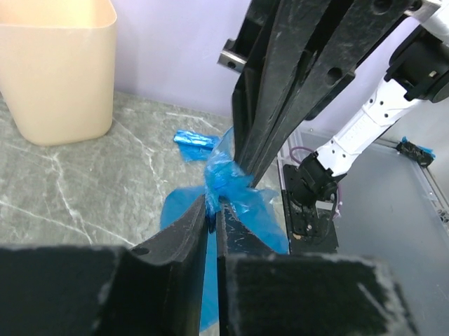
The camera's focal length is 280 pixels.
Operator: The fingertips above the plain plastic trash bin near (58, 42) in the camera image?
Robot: No.
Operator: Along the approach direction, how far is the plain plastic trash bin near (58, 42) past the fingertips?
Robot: About 32.2 cm.
